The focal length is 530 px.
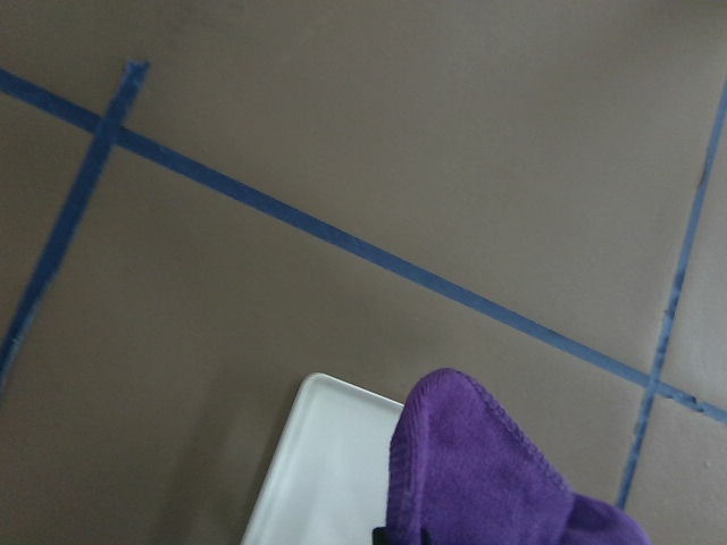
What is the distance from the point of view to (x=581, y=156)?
38.2cm

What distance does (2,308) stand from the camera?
0.252 m

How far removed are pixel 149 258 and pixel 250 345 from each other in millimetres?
71

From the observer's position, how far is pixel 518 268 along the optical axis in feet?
1.183

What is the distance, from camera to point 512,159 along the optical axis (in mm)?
360

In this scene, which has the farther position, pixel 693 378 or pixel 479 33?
pixel 693 378

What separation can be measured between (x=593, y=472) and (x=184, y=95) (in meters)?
0.368

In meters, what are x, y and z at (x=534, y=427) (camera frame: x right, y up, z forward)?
(0.117, -0.104, 0.363)

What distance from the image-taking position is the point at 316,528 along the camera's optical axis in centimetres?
30.7

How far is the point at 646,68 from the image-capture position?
407 mm

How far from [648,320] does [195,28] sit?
371 mm

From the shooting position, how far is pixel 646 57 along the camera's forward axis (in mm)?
407

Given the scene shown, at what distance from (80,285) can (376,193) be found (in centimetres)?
17.0

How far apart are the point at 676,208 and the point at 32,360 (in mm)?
449

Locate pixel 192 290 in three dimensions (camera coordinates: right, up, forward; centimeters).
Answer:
(-9.2, -0.8, 28.3)

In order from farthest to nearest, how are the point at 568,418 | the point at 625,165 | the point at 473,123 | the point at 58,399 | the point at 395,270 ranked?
the point at 625,165 > the point at 568,418 > the point at 473,123 > the point at 395,270 > the point at 58,399

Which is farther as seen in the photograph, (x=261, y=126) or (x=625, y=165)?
(x=625, y=165)

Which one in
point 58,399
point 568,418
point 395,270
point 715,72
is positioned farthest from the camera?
point 715,72

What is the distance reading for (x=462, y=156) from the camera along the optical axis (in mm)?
345

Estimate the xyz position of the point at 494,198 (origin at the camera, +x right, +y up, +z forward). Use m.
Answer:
(0.088, 0.052, 0.354)

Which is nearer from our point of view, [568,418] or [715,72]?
[568,418]

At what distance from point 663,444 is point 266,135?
37.2 cm

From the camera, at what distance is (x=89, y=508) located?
0.868ft
